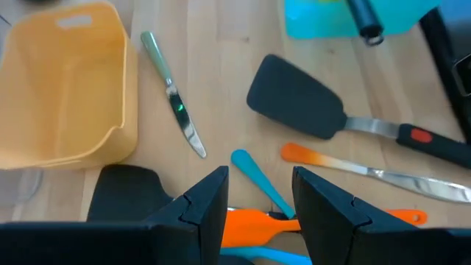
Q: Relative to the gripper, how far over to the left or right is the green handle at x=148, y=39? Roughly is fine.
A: 0.15 m left
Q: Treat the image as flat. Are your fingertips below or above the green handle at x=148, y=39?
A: below
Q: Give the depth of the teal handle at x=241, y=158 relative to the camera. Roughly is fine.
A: 0.30 m
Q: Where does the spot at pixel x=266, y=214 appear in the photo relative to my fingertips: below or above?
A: below
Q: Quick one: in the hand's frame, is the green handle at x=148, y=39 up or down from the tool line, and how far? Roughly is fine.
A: 0.07 m up
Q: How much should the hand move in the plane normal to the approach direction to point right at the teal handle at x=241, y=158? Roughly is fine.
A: 0.01 m left, 0.07 m down
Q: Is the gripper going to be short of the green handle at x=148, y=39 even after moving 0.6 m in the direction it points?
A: no
